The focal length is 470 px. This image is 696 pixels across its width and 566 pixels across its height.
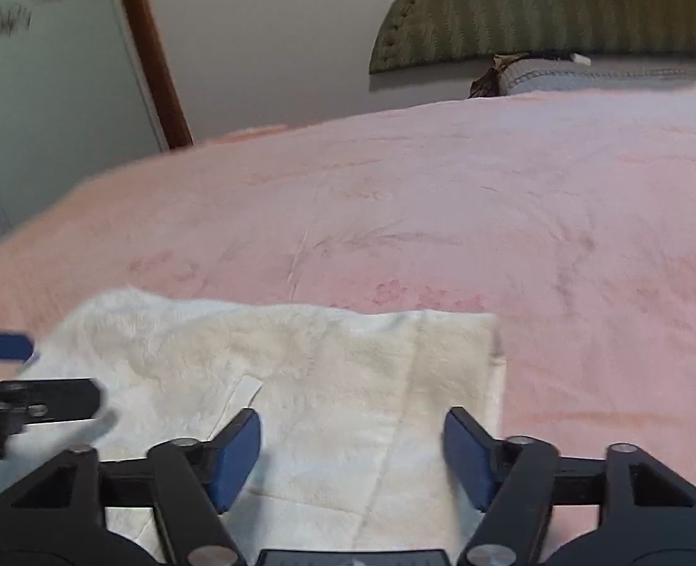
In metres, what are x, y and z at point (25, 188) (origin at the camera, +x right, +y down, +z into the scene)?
(-0.880, -0.273, 1.059)

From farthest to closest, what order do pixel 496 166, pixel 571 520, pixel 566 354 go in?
pixel 496 166 → pixel 566 354 → pixel 571 520

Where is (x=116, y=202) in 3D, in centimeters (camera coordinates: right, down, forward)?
(-34.9, -12.6, 65.0)

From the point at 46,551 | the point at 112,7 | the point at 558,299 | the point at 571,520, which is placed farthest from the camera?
the point at 112,7

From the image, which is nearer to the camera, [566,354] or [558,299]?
[566,354]

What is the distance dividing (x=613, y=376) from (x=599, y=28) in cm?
136.7

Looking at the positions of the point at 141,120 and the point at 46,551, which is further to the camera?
the point at 141,120

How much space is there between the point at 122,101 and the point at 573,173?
1.548 meters

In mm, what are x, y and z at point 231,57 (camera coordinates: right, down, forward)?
(-407, -796, 1500)

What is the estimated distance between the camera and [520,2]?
1.139 meters

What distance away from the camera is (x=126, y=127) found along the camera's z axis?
1.469 metres

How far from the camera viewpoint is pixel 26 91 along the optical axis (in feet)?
3.424

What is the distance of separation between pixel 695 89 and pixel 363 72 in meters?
1.074

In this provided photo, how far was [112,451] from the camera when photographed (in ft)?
0.609

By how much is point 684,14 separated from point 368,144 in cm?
125.6

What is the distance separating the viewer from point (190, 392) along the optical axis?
0.197m

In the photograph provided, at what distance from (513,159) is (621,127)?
0.156m

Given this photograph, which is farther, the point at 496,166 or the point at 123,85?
the point at 123,85

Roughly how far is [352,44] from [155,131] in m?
0.793

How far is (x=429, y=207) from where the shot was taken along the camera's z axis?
0.394m

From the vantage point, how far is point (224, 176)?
24.23 inches

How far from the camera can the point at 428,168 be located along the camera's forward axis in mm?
466

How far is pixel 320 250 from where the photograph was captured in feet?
1.237
